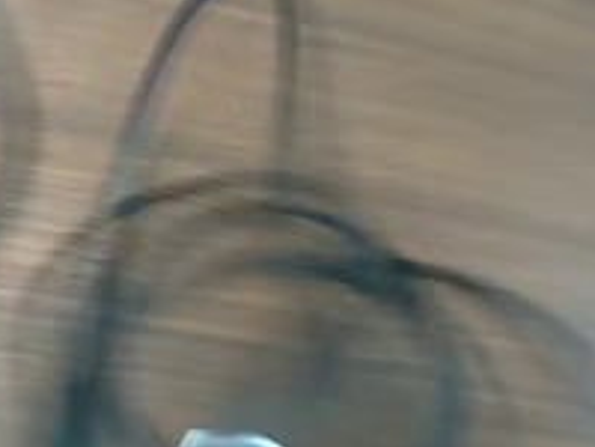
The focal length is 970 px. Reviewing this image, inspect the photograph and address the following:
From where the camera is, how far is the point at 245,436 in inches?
11.31

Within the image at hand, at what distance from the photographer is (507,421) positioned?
0.32 meters

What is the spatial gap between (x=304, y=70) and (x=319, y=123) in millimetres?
20

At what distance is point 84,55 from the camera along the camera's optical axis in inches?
11.75

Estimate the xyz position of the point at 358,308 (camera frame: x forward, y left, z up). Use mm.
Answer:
(311, -19, -27)

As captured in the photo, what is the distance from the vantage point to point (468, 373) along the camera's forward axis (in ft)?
1.05

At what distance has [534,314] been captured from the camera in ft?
1.10

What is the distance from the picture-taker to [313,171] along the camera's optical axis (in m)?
0.32

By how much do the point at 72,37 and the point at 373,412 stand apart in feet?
0.49

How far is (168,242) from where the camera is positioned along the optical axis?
0.963ft

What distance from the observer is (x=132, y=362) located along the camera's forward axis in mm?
280

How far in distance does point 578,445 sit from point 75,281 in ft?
0.57

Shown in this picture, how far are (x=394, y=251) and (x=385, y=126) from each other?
0.04m

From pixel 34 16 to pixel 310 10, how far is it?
0.10m

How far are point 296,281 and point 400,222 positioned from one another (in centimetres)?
4.4

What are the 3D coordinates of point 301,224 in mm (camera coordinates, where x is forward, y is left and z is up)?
(312, -1, 0)

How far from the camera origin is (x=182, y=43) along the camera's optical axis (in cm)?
31.2

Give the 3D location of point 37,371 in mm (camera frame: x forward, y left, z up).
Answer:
(269, 73, -41)
